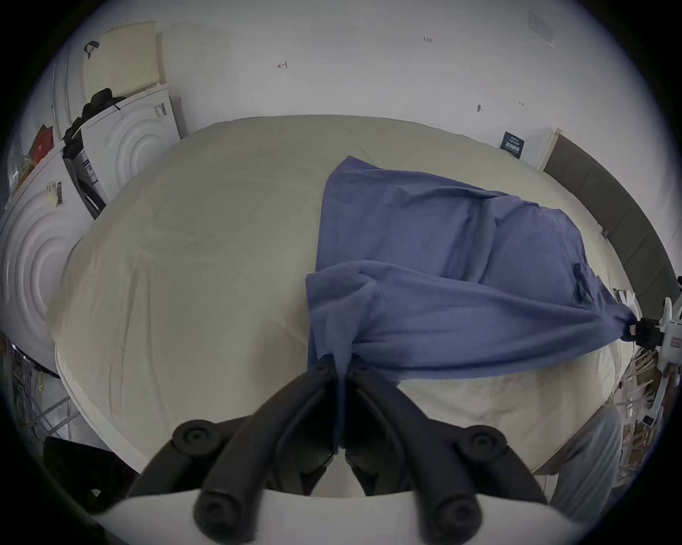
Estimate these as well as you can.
Need depth of the spot at <201, 370> from the camera. I need it in inches. Round it.
Answer: 5 inches
Estimate the distance between the camera and the spot at <227, 349>.
[A] 9 inches
[B] 4 inches
[C] 13 inches
[D] 6 inches
Answer: [D] 6 inches
How far from the camera would you say the spot at <473, 132> is?
[A] 18 inches
[B] 29 inches
Answer: [B] 29 inches
distance camera the spot at <433, 143>
[A] 33 inches
[B] 12 inches
[C] 20 inches
Answer: [C] 20 inches
The spot at <490, 161> — depth?
[A] 20 inches
[B] 11 inches
[C] 6 inches
[D] 36 inches
Answer: [A] 20 inches
Depth of the spot at <232, 155> from the viewer?
[A] 8 inches
[B] 15 inches
Answer: [B] 15 inches
Distance of the spot at <238, 394> from the lens?
[A] 10 inches
[B] 5 inches
Answer: [B] 5 inches
